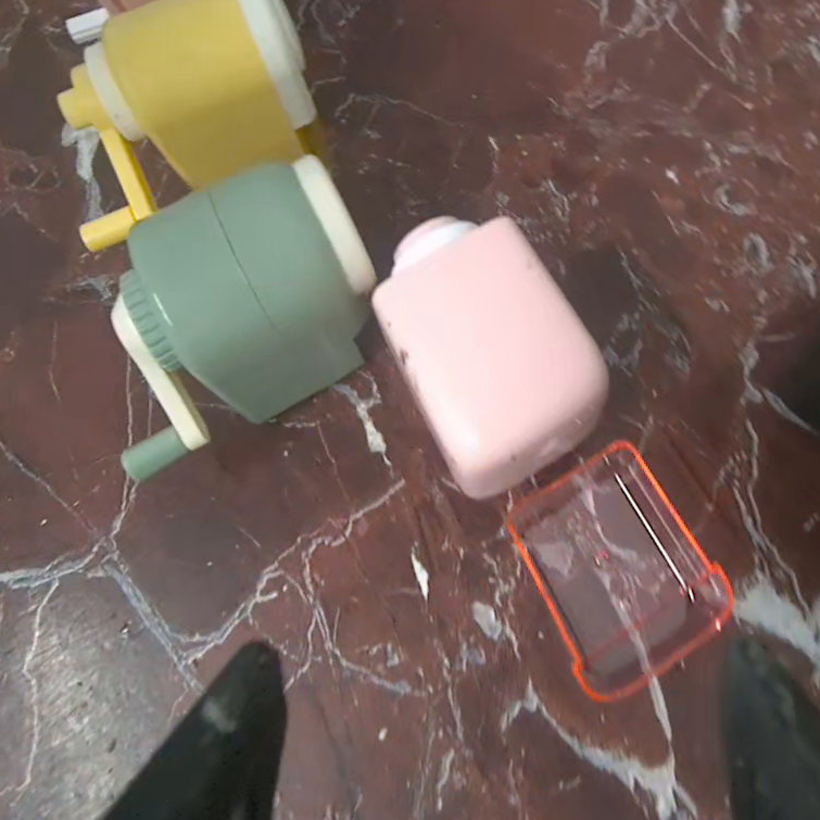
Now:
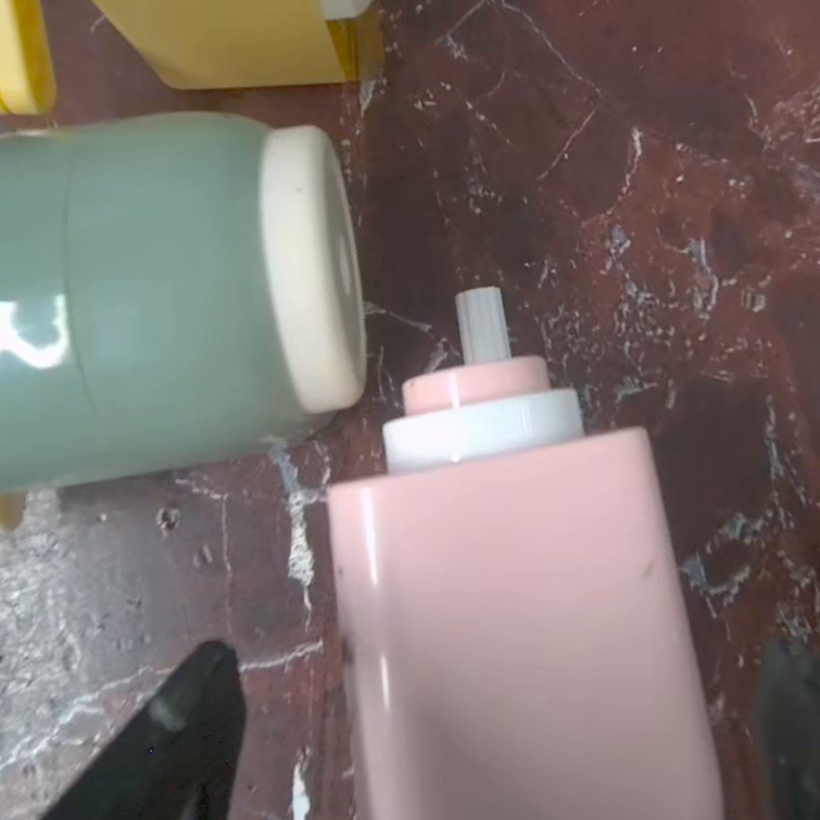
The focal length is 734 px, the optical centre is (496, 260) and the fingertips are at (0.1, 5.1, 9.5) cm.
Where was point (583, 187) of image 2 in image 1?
[471, 178]
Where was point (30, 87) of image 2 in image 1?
[151, 210]
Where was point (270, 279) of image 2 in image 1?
[322, 223]
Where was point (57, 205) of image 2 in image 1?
[212, 216]
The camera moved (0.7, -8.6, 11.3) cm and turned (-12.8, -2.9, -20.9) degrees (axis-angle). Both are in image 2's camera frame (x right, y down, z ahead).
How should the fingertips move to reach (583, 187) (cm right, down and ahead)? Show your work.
Match in image 1: (471, 178)
Lens distortion: small
With the camera's turn undone = (471, 178) rotated by (12.8, 2.9, 20.9) degrees = (570, 12)
Shift in y = 12 - 187 = -175 px
Pixels from centre = 12 - 260 = -248 px
Depth = (focal length × move down - pixels from centre × move ahead) / shift = (734 × (-8.6) - (-248) × 11.3) / (-175) = (-6312.4 - (-2802.4)) / (-175) = -3510 / (-175) = 20.1 cm
Right of the camera = (x - centre x) × depth / focal length = (583 - 496) × 20.1 / 734 = 2.4 cm
Down from the camera = (y - centre y) × depth / focal length = (187 - 260) × 20.1 / 734 = -2.0 cm
From the fingertips = (right, down, depth) - fingertips = (2.4, -2.0, 20.1) - (0.1, 5.1, 9.5) = (2.3, -7.1, 10.6) cm
Between the fingers? no
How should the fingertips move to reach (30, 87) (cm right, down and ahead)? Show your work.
Match in image 1: (151, 210)
Lens distortion: small
With the camera's turn undone = (151, 210) rotated by (12.8, 2.9, 20.9) degrees = (248, -74)
Shift in x = 248 - 30 = 218 px
Pixels from centre = 248 - 496 = -248 px
Depth = (focal length × move right - pixels from centre × move ahead) / shift = (734 × 0.7 - (-248) × 11.3) / 218 = (513.8 - (-2802.4)) / 218 = 3316.2 / 218 = 15.2 cm
Right of the camera ≈ -9.7 cm
Down from the camera ≈ -3.3 cm
From the fingertips = (right, down, depth) - fingertips = (-9.7, -3.3, 15.2) - (0.1, 5.1, 9.5) = (-9.8, -8.4, 5.7) cm
Between the fingers? no
